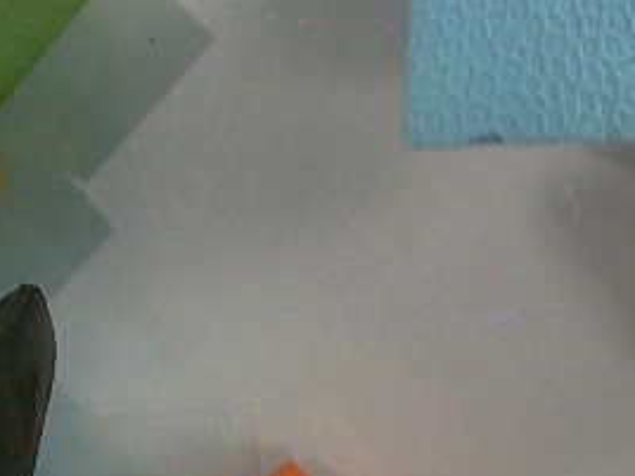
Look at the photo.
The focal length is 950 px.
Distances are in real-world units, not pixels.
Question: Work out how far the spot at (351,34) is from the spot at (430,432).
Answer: Approximately 11.8 centimeters.

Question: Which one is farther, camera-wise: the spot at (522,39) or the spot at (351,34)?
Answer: The spot at (351,34), it's more distant.

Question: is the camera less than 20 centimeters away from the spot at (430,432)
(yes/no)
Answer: No

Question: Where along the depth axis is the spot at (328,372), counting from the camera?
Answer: Somewhere near 28.5 centimeters.

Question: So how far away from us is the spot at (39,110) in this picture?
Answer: Approximately 29.1 centimeters.

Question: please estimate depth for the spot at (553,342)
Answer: 27.1 centimeters from the camera.

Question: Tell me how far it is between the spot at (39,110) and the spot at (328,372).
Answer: Approximately 11.9 centimeters.

